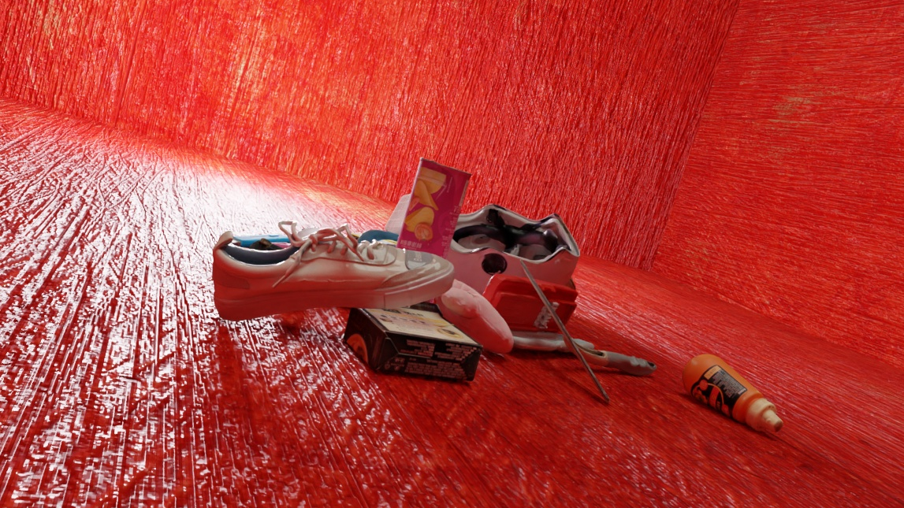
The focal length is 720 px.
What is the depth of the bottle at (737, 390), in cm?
96.5
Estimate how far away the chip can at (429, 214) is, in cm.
92.9
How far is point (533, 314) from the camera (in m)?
0.977
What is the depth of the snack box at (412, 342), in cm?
76.6
